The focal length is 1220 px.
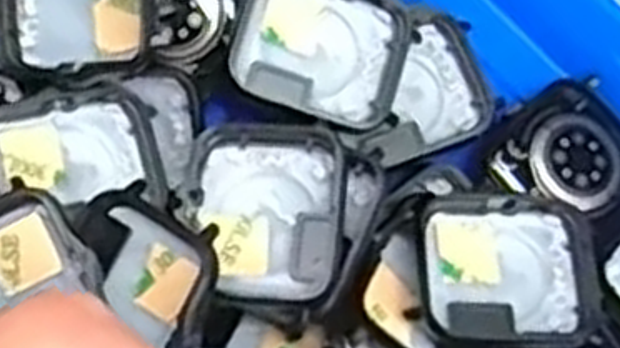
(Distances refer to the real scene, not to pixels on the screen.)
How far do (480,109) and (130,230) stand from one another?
0.10 meters

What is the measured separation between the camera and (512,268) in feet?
1.01

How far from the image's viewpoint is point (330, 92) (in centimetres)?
30.9

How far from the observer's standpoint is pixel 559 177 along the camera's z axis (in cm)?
31.5

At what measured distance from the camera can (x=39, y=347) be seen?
0.19 metres

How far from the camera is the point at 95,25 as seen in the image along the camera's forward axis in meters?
0.30

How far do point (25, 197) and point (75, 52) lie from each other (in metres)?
0.04

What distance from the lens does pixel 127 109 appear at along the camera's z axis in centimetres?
30.3

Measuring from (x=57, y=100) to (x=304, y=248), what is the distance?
0.07 metres

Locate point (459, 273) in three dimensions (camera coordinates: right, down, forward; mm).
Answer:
(37, 25, 306)

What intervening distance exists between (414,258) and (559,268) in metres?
0.04

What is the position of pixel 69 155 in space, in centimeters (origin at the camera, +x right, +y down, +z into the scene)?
(-6.0, -0.5, 30.2)

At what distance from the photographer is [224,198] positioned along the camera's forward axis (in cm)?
29.4

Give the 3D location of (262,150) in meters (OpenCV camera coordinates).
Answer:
(-0.012, -0.006, 0.295)

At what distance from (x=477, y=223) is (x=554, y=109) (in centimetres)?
3.9

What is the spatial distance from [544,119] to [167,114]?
0.320ft

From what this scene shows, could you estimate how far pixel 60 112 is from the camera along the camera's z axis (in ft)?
0.99

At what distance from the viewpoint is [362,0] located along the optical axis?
31.3cm
